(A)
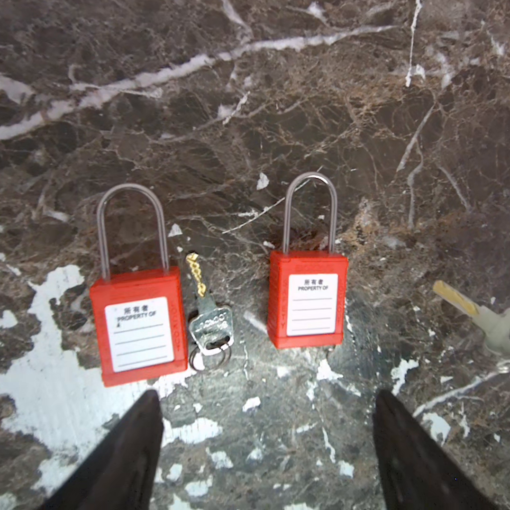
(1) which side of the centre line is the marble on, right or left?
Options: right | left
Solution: right
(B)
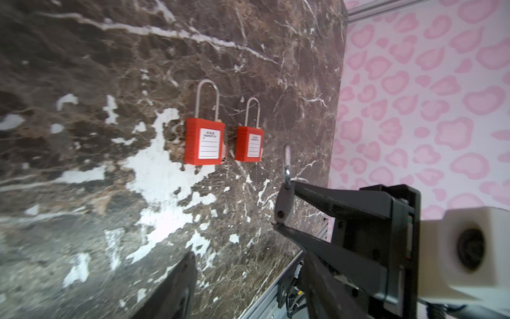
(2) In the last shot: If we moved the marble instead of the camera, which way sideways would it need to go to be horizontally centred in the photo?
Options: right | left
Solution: right
